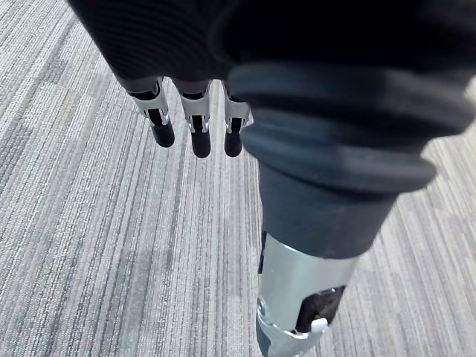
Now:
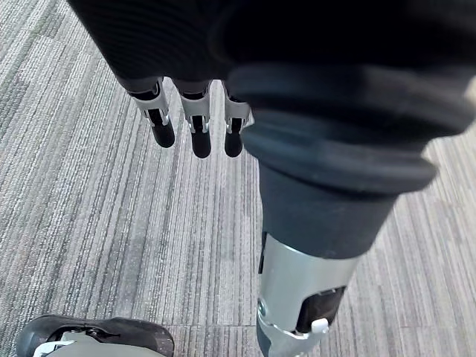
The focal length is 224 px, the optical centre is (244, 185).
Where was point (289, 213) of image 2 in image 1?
on the gripper
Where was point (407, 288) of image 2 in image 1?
[429, 316]
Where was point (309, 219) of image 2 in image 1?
on the gripper
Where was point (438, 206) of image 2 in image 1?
[452, 223]
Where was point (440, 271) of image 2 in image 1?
[463, 294]
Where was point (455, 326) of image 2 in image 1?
out of view
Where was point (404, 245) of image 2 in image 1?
[421, 268]
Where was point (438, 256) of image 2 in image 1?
[459, 278]
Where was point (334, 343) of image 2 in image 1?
out of view
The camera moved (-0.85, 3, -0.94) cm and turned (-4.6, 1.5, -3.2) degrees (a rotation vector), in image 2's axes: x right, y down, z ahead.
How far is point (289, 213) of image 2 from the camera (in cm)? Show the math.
In image 1: it moves with the camera, so can't triangulate
Depth ≈ 6.2 cm
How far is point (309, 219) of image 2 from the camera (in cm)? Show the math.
In image 1: it moves with the camera, so can't triangulate
Depth ≈ 6.0 cm
